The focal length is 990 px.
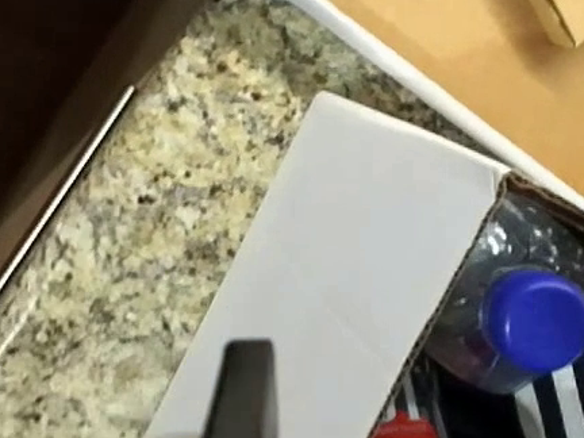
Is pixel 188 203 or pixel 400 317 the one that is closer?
pixel 400 317

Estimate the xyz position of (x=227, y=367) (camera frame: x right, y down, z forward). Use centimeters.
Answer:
(-0.9, 2.1, 14.2)

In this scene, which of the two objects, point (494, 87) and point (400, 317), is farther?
point (494, 87)

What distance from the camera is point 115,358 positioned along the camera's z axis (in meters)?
0.556

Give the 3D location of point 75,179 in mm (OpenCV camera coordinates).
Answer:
(-118, -21, 555)

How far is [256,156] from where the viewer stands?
549mm

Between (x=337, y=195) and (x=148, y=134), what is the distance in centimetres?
13.7

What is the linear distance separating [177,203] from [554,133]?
0.225m

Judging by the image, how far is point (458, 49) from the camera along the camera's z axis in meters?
0.559

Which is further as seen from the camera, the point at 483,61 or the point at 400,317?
the point at 483,61

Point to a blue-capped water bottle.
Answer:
(540, 322)

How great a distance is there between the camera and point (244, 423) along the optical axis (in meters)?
0.127

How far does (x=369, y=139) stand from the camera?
17.03 inches

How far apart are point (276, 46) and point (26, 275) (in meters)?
0.181

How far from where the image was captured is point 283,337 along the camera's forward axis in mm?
425

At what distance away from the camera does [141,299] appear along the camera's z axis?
552 millimetres

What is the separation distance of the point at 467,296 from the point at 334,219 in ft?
0.384

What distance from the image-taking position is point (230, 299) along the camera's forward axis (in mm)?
524
